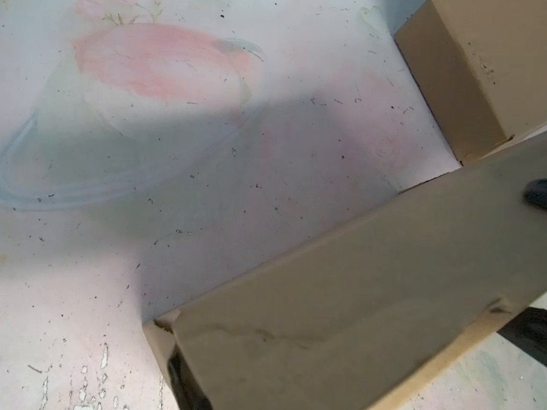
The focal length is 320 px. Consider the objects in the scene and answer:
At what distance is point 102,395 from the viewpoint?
205 millimetres

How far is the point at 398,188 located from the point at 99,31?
13.10 inches

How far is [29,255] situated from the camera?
20.6 centimetres

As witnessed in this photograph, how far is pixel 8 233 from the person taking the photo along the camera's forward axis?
20.4 centimetres

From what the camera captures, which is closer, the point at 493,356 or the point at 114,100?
the point at 114,100

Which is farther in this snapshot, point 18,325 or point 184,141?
point 184,141

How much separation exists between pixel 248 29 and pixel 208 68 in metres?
0.067

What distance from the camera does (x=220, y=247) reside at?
0.272m

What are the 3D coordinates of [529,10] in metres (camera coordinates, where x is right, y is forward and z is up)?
(0.281, 0.447, 0.205)

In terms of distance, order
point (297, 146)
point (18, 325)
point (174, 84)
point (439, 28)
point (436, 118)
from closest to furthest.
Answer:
point (18, 325)
point (174, 84)
point (297, 146)
point (439, 28)
point (436, 118)

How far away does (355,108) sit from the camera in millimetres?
379

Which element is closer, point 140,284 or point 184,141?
point 140,284

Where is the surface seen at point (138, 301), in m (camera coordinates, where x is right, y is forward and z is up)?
(-0.107, 0.232, -0.072)

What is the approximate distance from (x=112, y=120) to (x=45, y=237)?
108mm

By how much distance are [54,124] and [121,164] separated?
0.061 meters

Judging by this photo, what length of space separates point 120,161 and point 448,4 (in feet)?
1.222

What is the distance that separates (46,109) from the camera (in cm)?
23.8

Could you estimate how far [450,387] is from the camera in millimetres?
336

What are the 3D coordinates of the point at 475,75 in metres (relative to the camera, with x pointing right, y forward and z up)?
(0.197, 0.380, 0.121)

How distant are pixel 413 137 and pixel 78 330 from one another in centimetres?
38.8

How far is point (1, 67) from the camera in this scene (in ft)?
0.759

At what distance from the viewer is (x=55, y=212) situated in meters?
0.221

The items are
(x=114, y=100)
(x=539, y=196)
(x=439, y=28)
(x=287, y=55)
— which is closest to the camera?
(x=539, y=196)
